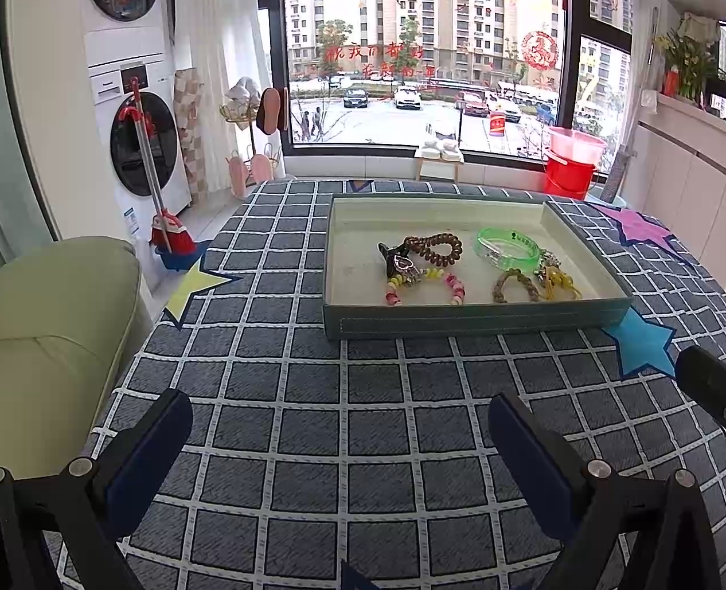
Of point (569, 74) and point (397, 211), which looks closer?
point (397, 211)

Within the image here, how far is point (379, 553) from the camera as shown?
0.149 metres

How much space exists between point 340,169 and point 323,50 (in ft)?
2.449

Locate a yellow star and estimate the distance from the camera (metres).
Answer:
(194, 288), 0.323 metres

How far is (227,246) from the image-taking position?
0.379 meters

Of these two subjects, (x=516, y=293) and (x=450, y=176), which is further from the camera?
(x=450, y=176)

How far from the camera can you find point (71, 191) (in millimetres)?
660

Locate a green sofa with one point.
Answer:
[19,346]

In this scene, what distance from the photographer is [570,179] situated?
5.439 ft

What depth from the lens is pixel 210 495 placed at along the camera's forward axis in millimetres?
169

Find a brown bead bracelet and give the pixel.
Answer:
(514, 286)

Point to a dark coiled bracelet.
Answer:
[435, 246]

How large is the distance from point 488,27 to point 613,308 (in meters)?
2.025

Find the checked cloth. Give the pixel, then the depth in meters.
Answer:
(335,443), 0.204 meters

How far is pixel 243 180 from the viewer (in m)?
1.757

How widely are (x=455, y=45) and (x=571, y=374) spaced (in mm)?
2037

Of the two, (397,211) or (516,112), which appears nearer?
(397,211)

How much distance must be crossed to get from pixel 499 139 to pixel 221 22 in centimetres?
176.4

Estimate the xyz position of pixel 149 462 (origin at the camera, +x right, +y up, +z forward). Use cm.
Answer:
(-5.3, -4.3, 7.0)

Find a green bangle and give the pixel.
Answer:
[507, 245]

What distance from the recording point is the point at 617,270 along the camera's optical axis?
0.361 meters

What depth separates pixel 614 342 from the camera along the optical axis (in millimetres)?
268

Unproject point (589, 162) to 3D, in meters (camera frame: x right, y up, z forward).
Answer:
(1.288, 0.729, 1.592)
